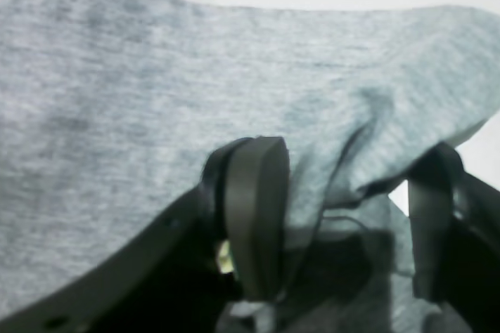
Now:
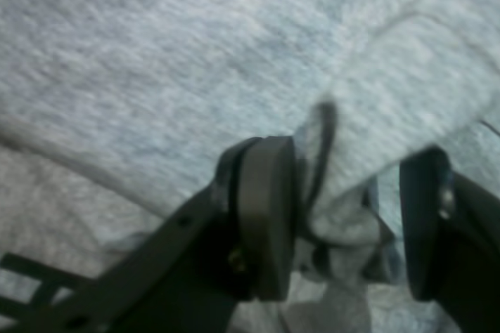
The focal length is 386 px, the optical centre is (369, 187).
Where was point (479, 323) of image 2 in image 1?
on the gripper
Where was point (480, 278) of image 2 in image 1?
on the gripper
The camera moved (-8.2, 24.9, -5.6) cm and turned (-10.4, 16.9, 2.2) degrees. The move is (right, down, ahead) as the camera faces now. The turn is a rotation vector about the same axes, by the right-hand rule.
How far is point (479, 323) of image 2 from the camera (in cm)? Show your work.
In image 1: it moves with the camera, so can't triangulate
Estimated depth ≈ 7.8 cm
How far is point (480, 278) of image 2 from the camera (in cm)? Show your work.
In image 1: it moves with the camera, so can't triangulate
Estimated depth ≈ 7.5 cm
